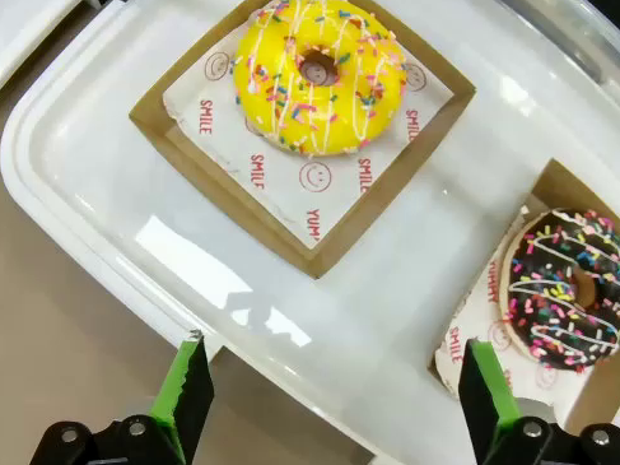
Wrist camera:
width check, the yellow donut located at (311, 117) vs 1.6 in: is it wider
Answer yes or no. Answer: yes
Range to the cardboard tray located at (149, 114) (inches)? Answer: About 9.0 in from the camera.
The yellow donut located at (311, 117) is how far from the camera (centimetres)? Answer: It's roughly 22.8 cm from the lens.
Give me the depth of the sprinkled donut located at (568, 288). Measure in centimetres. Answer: Looks like 22.1 cm.
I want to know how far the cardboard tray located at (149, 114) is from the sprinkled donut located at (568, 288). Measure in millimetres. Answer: Straight line: 242 mm.
